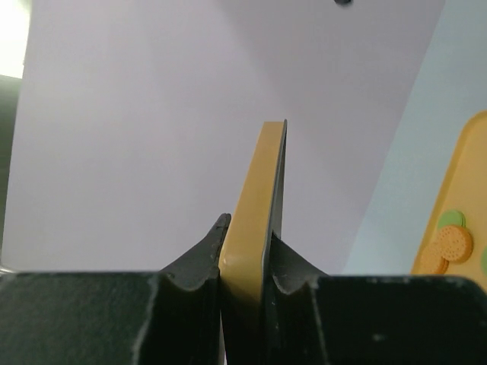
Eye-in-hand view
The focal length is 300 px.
Give your best guess for how wide the orange cookie near (455, 241) is. Report lengths in cm.

around 3.9 cm

What's the camera depth reading for the green cookie near (452, 217)? Report lengths in cm.

around 40.6 cm

Tell me the distance from the viewpoint to the orange cookie near (455, 241). Report lengths in cm.

around 37.5 cm

